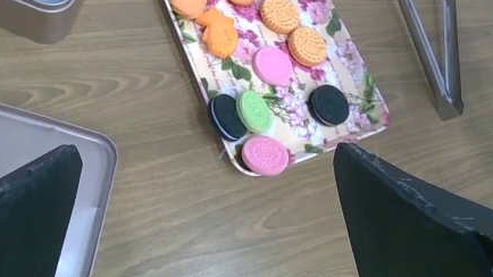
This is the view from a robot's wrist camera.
**If I'm setting the tray at pixel column 306, row 139 down, will it need less room than the pink cookie at pixel column 266, row 158?
A: yes B: no**
B

**Is it false that the tray at pixel column 306, row 139 is smaller than the pink cookie at pixel column 266, row 158 in real life?
A: no B: yes**
B

